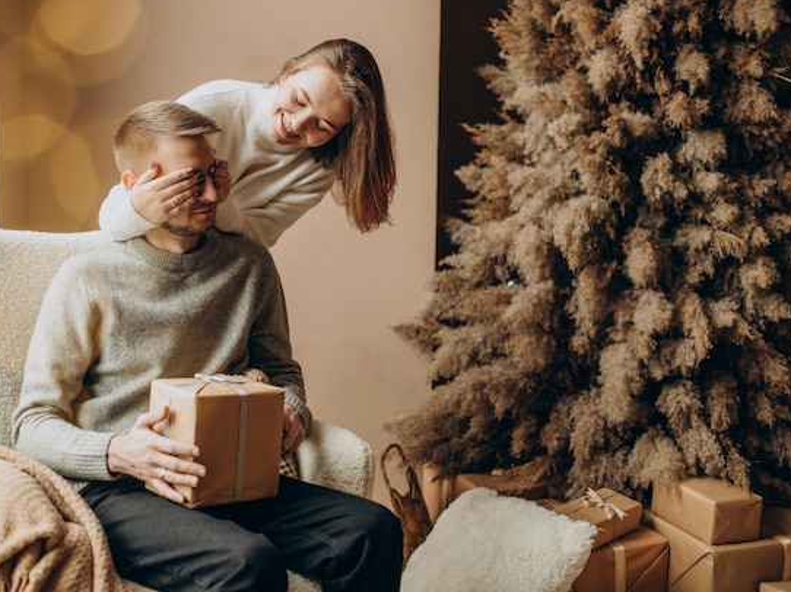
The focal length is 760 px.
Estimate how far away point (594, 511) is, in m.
1.705
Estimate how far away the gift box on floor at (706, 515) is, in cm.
165.1
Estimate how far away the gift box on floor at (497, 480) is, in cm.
194.0
